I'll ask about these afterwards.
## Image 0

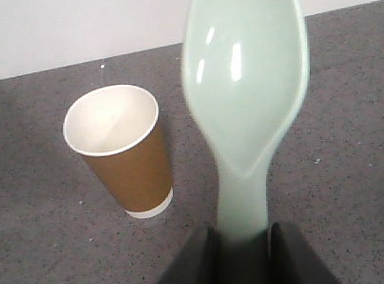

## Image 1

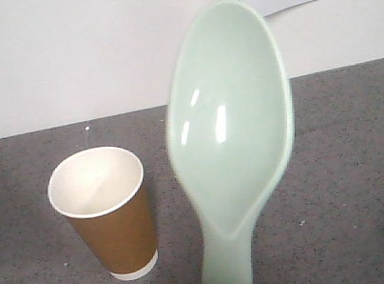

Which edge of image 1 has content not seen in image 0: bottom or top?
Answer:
top
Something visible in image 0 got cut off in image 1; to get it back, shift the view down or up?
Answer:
down
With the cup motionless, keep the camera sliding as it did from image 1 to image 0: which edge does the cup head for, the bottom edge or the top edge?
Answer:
the top edge
